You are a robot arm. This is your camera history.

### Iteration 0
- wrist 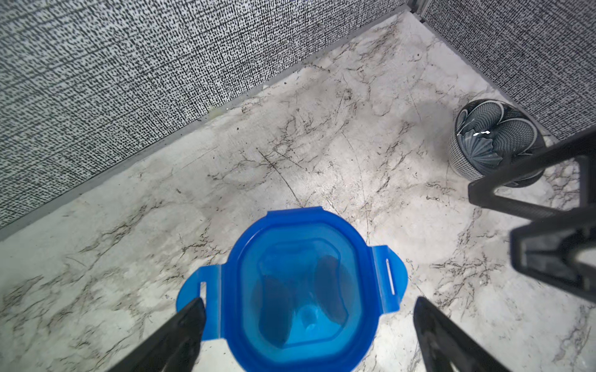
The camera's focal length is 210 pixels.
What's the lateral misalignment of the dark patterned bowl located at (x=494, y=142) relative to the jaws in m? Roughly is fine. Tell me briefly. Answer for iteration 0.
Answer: My estimate is 0.26 m right.
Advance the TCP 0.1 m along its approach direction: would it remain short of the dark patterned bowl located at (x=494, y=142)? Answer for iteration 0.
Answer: yes

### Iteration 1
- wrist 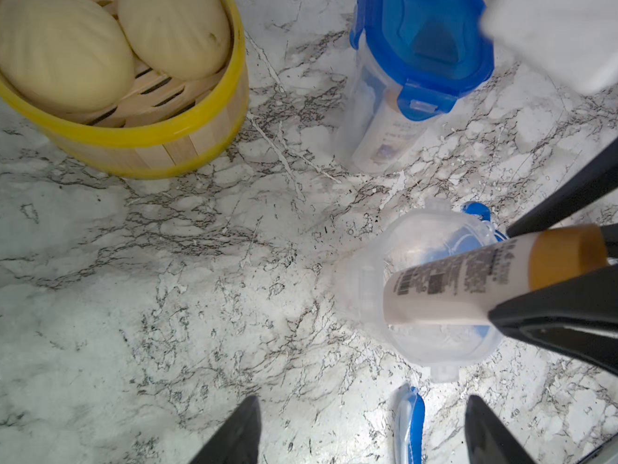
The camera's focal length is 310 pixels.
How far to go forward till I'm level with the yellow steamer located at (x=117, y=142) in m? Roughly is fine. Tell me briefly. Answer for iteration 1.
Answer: About 0.14 m along the axis.
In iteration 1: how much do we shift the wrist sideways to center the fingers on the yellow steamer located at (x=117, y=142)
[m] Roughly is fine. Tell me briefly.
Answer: 0.15 m left or so.
